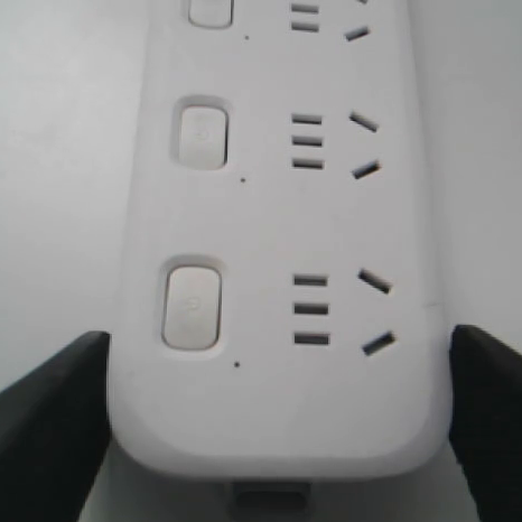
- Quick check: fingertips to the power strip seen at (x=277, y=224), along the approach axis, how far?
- around 0.5 in
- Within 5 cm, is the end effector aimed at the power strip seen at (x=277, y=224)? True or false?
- true
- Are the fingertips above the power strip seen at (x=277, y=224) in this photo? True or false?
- false
